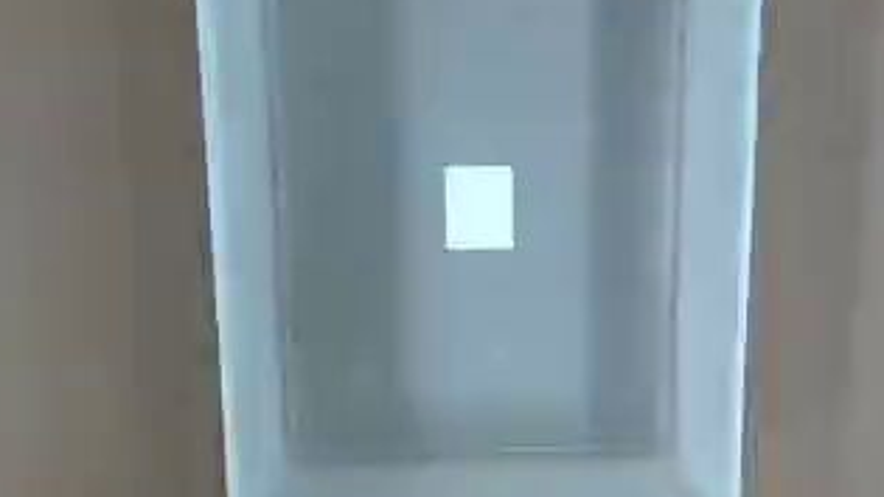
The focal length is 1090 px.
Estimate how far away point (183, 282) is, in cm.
58.7
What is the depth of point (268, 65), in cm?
56.0
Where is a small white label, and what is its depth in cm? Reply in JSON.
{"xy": [481, 206], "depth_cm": 58.1}
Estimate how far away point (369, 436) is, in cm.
60.7
